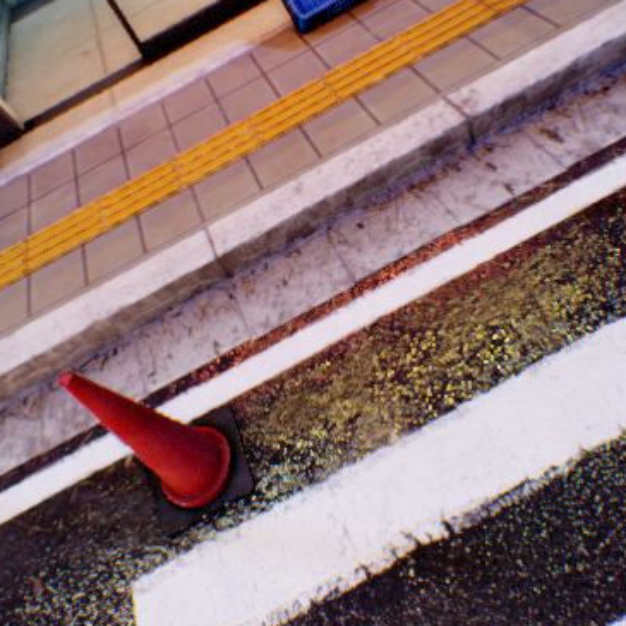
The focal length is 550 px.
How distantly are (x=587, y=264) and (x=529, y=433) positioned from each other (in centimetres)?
74

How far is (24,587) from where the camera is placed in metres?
2.31

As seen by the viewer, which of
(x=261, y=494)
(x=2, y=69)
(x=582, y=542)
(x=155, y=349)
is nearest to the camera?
(x=582, y=542)

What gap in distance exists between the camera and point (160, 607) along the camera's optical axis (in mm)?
2093

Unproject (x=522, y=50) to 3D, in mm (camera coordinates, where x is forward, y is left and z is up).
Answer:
(2676, -1065, 1345)

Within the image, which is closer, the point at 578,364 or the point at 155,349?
the point at 578,364

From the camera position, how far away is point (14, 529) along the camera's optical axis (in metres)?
2.46

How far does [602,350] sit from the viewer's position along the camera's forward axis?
2034 millimetres

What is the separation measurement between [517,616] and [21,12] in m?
6.91

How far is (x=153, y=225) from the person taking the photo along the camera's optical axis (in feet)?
9.53

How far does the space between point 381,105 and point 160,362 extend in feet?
5.69

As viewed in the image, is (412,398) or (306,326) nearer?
(412,398)

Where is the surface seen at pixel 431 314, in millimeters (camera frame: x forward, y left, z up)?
(2329, -492, 8)

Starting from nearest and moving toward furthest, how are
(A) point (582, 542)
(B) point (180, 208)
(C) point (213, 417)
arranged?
(A) point (582, 542), (C) point (213, 417), (B) point (180, 208)

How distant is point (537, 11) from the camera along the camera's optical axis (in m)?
2.80

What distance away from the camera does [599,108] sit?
2.58m

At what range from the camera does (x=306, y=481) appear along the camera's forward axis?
7.05 ft

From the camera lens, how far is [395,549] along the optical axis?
1.94 m

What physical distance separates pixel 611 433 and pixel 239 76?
288cm

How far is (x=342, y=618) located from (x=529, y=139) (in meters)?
2.17

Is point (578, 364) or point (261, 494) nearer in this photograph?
point (578, 364)

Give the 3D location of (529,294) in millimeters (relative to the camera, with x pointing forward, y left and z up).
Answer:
(2233, -864, 90)

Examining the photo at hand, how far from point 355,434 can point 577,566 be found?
0.80 m
